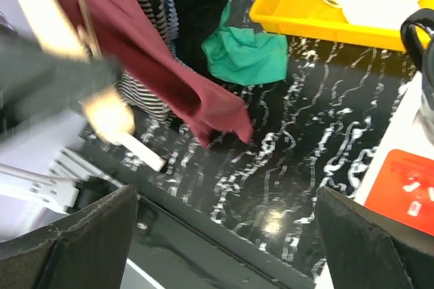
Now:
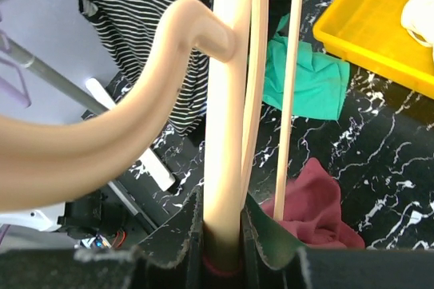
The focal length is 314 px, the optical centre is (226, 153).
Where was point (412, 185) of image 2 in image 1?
[350, 110]
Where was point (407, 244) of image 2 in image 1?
[354, 155]
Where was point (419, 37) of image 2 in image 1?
[332, 3]
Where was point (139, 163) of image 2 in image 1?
[134, 157]
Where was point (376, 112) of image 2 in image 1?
[313, 65]
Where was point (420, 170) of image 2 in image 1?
[354, 97]
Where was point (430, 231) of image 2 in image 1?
[370, 140]
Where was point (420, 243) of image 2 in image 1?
[364, 152]
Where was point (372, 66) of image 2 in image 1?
[301, 32]
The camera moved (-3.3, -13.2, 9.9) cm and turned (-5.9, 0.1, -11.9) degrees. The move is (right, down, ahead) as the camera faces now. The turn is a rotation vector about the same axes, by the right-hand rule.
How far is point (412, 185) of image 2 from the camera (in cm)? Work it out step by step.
Same point in image 1: (350, 110)
Lens distortion: small
With the camera's turn undone = (350, 110) rotated by (5.9, -0.1, 11.9) degrees = (361, 104)
Shift in y = 104 - 185 = -81 px
Pixels from centre = 104 - 153 = -49 px
Depth = (focal length * move down - pixels from centre * move ahead) / shift = (314 * (-13.2) - (-49) * 9.9) / (-81) = (-4144.8 - (-485.1)) / (-81) = -3659.7 / (-81) = 45.2 cm
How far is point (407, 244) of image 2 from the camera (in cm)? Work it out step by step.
Same point in image 1: (354, 155)
Lens distortion: small
With the camera's turn undone = (354, 155) rotated by (5.9, -0.1, 11.9) degrees = (354, 149)
Shift in y = 149 - 244 = -95 px
Pixels from centre = 149 - 153 = -4 px
Depth = (focal length * move down - pixels from centre * move ahead) / shift = (314 * (-13.2) - (-4) * 9.9) / (-95) = (-4144.8 - (-39.6)) / (-95) = -4105.2 / (-95) = 43.2 cm
